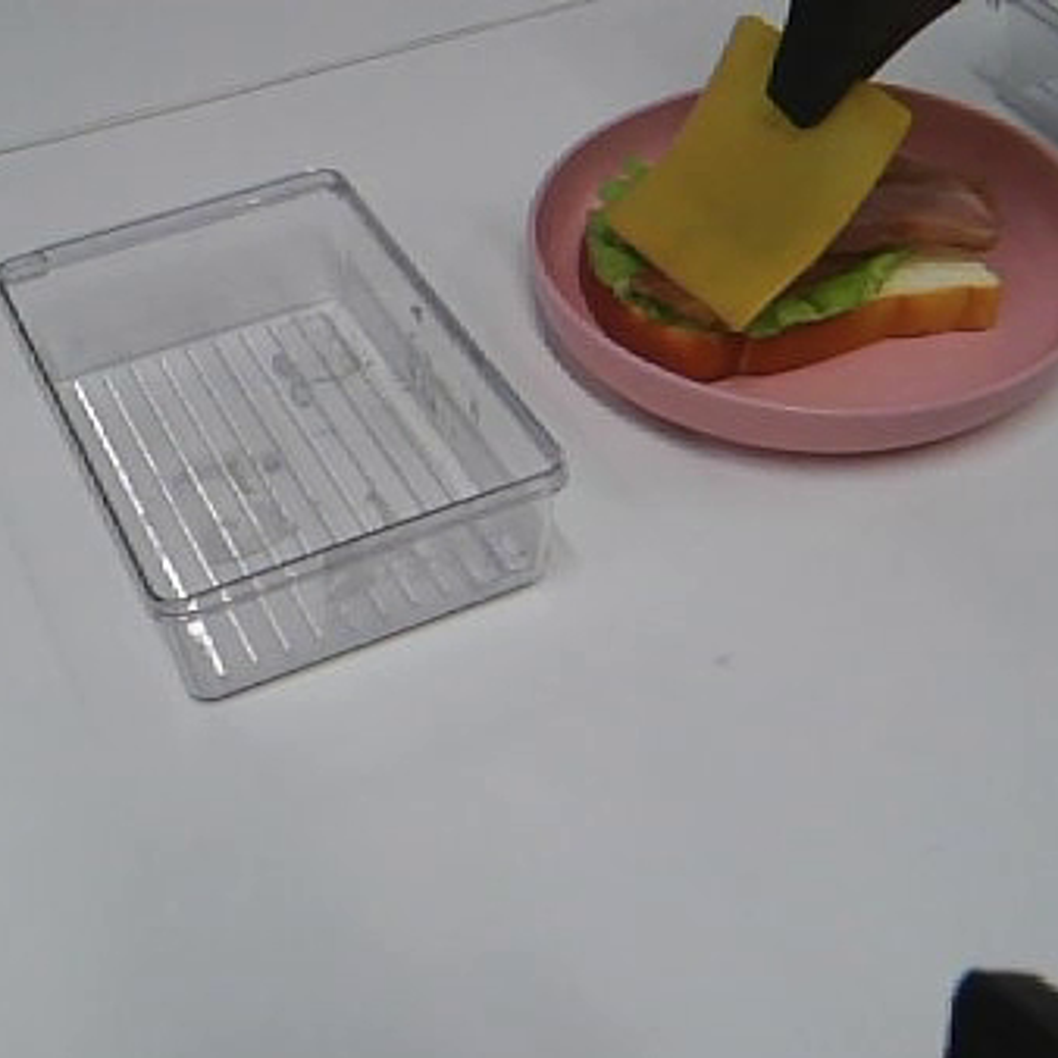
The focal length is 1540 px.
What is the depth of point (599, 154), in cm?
61.8
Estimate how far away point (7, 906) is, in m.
0.426
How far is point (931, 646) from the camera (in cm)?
47.6
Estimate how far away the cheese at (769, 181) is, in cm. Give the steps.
Actual span ≈ 6.2 cm
Opposite edges: (686, 123), (837, 229)
Apparent span = √((837 - 686)² + (229 - 123)²) = 184 px
Distance from the camera = focal length · actual span / apparent span = 1540 · 6.2 / 184 = 51.9 cm
